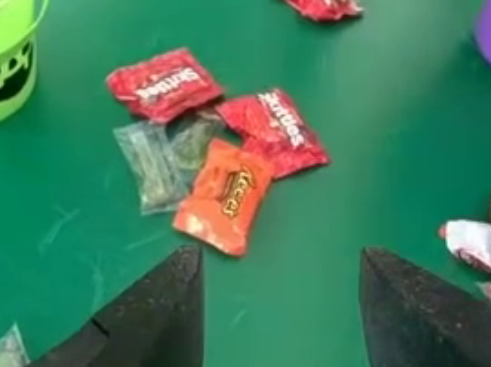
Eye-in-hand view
If the image is revealed gradually from the bottom up, which of the red candy packet near [162, 84] or the orange candy near [219, 208] appears last?
1: the red candy packet
2: the orange candy
-> 1: the red candy packet
Between saying the red candy packet near [162, 84] is on the photo's right and saying it is on the photo's left, which is accurate, the second or the first?
1: the second
2: the first
-> 1: the second
